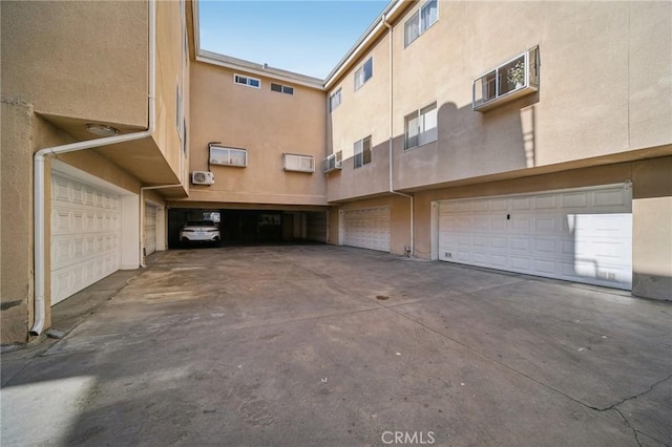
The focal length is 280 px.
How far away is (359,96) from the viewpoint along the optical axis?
11422 millimetres

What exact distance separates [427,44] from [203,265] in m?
9.14

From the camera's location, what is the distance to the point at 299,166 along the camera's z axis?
13289mm

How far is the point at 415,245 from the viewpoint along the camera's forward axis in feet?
32.6

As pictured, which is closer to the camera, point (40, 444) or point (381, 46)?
point (40, 444)

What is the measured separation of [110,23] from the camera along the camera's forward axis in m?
3.29

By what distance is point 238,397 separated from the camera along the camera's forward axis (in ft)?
7.11

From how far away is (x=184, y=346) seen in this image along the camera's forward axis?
304 centimetres

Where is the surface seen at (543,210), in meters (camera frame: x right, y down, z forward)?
(4.79, -0.30, 6.47)

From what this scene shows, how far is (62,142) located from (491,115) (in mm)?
7641

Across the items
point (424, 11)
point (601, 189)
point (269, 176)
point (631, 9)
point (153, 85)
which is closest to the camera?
point (153, 85)

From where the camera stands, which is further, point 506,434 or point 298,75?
point 298,75

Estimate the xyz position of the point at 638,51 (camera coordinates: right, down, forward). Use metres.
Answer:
(4.57, -2.59, 4.23)

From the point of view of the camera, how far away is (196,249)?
12711mm

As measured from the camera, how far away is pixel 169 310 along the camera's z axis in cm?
429

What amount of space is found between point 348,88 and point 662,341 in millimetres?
12079

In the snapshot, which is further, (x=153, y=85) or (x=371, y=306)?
(x=371, y=306)

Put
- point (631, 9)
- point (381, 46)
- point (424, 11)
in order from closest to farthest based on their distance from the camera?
point (631, 9), point (424, 11), point (381, 46)

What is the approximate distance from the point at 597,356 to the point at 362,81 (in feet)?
36.6

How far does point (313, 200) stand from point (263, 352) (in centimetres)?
1108

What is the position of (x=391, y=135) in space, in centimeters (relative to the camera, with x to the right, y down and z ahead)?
(187, -298, 952)

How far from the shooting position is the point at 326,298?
4.93m

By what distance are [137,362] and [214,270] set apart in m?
5.09
